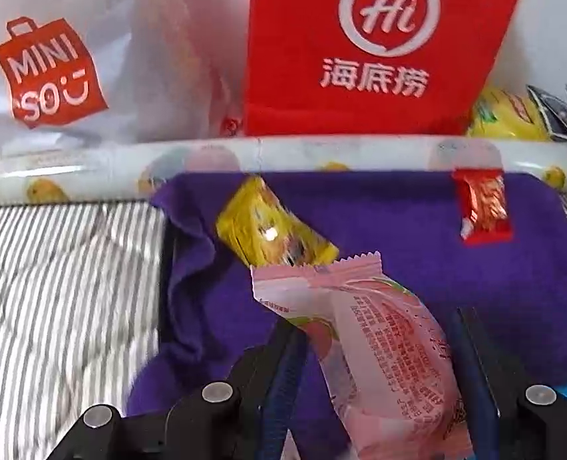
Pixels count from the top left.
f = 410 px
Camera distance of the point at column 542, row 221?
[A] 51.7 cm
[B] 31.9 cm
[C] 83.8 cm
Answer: [B]
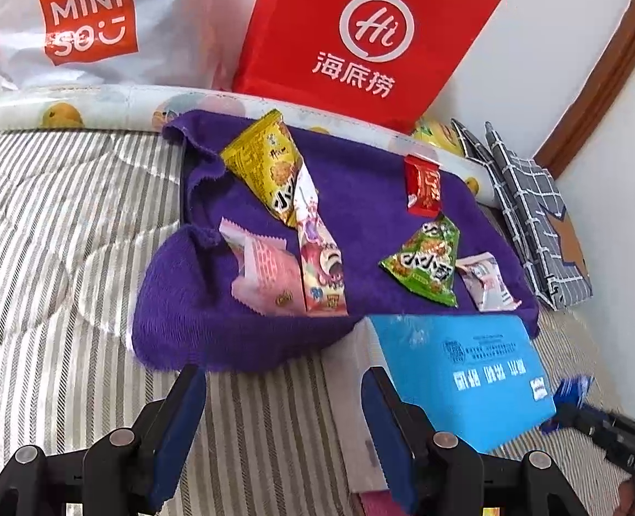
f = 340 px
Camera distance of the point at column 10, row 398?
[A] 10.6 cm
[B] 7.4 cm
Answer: [A]
